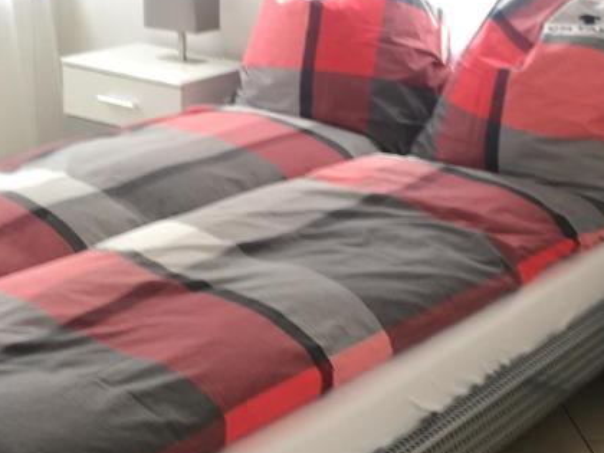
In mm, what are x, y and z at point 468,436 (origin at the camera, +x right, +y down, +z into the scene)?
(298, 376, 2186)

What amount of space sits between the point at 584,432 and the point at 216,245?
1.01 m

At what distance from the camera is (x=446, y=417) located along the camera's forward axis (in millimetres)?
2162

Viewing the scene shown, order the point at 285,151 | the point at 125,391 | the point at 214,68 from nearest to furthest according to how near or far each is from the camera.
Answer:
the point at 125,391 → the point at 285,151 → the point at 214,68

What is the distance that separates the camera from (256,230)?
2348 millimetres

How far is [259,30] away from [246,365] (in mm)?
1693

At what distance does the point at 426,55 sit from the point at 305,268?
115cm

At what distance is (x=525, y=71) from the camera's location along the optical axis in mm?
2829

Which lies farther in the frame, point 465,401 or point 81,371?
point 465,401

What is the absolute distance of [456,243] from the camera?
2380mm

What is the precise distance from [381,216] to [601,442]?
0.74 m

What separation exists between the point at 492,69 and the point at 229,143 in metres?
0.66

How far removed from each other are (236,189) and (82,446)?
1.21 m

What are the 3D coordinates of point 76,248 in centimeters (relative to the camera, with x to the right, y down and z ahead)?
(-45, 4, 242)

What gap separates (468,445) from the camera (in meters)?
2.19

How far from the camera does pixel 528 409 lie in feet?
7.82

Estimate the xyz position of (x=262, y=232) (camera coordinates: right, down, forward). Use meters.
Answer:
(-0.08, 0.01, 2.34)

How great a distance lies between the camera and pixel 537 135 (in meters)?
2.77

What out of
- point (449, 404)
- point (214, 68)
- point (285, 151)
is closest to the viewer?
point (449, 404)

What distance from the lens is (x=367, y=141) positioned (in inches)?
122

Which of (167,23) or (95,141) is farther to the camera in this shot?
(167,23)

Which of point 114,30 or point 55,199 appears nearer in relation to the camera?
point 55,199

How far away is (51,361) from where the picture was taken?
1.81m
